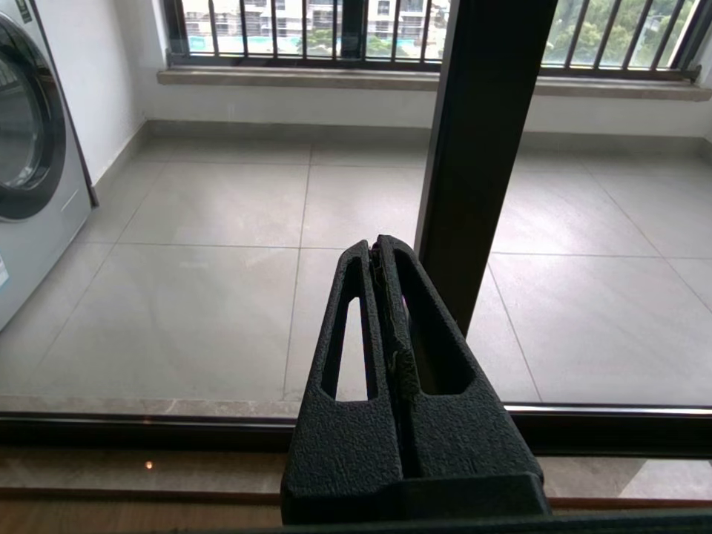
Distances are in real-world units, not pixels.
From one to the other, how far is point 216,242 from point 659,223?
1.444 m

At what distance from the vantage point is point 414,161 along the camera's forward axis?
1.801 metres

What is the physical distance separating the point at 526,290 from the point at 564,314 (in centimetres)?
11.8

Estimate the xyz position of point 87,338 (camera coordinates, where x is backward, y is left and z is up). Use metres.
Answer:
(-1.133, 0.658, -0.175)

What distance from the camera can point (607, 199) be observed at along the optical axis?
5.586 ft

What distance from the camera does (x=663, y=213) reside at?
166.0 cm

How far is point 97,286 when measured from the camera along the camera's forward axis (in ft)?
4.134

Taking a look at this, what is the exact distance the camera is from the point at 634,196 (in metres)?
1.725

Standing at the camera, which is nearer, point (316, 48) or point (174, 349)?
point (174, 349)

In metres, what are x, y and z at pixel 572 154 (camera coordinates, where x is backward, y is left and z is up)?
(-1.904, -0.853, 0.443)

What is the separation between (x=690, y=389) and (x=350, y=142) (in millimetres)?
1331

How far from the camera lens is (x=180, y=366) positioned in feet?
3.585

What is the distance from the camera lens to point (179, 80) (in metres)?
1.904

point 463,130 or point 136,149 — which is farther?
point 136,149

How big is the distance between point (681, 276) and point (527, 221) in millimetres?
462

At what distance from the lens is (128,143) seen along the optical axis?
1.762 meters

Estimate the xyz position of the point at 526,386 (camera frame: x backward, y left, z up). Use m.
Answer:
(-1.120, -0.397, -0.277)

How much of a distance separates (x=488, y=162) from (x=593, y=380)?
2.624 feet

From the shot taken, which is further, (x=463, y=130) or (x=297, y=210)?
(x=297, y=210)

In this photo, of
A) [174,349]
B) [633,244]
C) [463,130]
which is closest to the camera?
[463,130]

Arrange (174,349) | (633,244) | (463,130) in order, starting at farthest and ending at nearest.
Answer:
(633,244) > (174,349) > (463,130)

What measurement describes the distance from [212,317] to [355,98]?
3.872 ft

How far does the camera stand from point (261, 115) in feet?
6.597
